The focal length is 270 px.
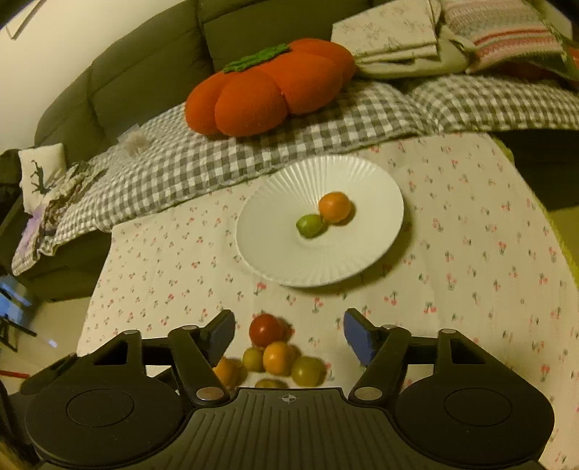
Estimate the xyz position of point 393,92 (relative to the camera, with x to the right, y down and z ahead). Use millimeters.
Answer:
(210, -322, 454)

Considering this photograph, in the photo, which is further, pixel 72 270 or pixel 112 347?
pixel 72 270

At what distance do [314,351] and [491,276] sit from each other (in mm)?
214

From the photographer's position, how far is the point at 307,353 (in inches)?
10.45

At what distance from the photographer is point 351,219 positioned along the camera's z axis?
1.120ft

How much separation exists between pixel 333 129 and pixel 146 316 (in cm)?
43.2

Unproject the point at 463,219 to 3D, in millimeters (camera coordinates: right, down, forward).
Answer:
(220, -39, 290)

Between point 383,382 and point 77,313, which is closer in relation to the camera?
point 383,382

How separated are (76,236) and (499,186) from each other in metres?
0.943

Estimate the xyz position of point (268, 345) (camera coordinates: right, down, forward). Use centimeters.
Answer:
(-2.2, 9.8, 26.5)

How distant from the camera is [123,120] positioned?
865 millimetres

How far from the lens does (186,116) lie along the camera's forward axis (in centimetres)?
45.7

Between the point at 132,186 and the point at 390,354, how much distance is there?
61.1 centimetres

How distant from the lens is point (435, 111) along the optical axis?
1.322ft

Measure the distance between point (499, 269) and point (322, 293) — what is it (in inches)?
8.31

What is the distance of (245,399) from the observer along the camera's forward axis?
5.5 centimetres

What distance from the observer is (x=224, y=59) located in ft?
2.440

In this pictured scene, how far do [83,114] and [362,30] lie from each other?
45.84 inches

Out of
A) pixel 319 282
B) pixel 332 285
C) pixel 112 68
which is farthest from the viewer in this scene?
pixel 112 68

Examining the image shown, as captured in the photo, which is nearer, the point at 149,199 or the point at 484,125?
the point at 484,125

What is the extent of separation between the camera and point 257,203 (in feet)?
1.235

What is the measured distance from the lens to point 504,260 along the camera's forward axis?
0.239 m

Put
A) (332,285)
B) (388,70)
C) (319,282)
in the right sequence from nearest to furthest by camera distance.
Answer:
(319,282)
(332,285)
(388,70)
